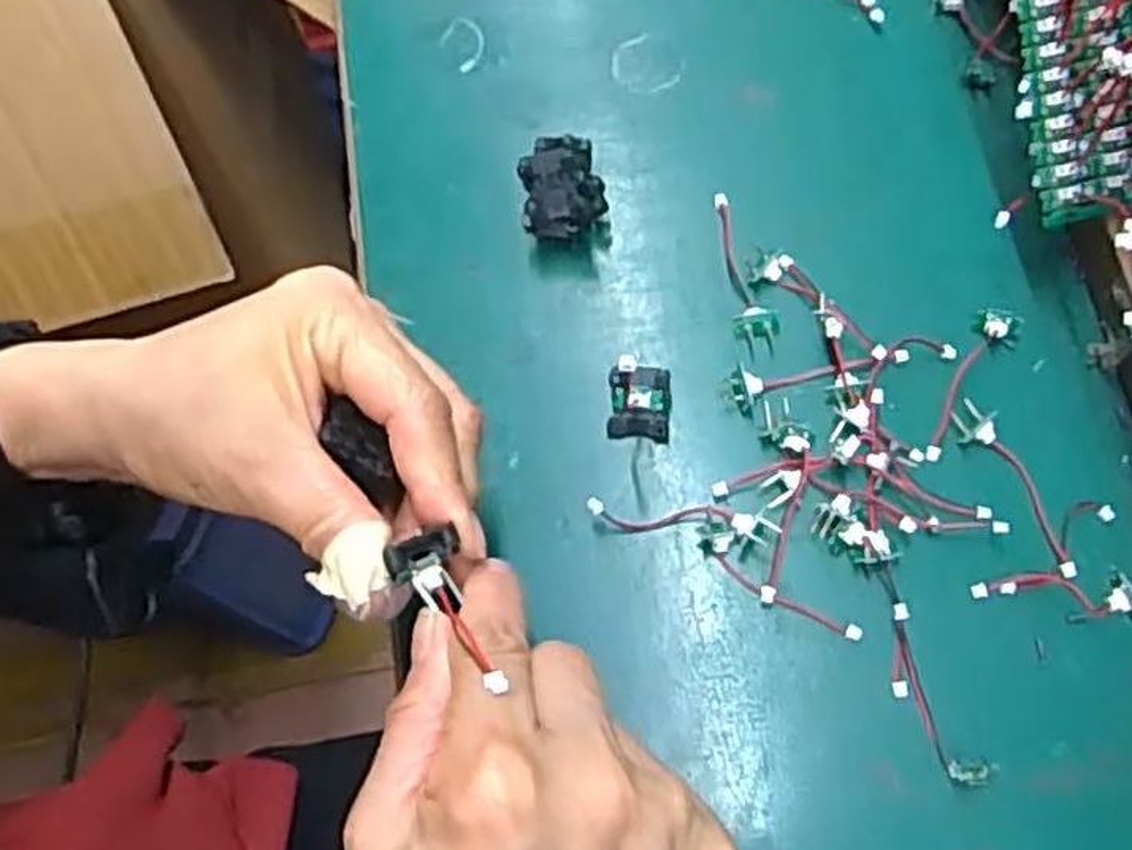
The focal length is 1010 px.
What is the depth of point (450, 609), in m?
0.244
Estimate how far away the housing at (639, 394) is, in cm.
34.3
